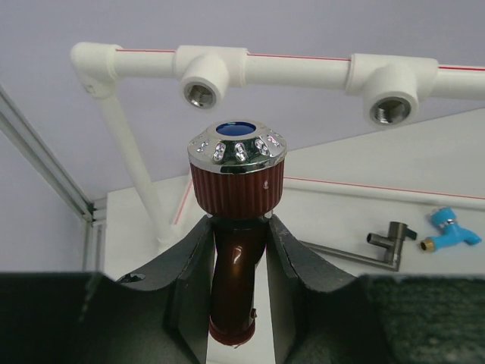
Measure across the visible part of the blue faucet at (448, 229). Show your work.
Actual size ≈ 7.0 cm
Edges: (445, 208), (451, 244)
Size in the image = sqrt((451 - 445)^2 + (244 - 208)^2) = 36 px
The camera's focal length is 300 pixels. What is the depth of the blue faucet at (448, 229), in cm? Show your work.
Depth = focal length * actual size / size in the image = 300 * 7.0 / 36 = 58.3 cm
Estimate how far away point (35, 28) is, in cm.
40.5
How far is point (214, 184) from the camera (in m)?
0.113
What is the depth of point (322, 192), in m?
0.649
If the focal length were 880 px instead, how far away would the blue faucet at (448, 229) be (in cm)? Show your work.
Depth = focal length * actual size / size in the image = 880 * 7.0 / 36 = 171.1 cm
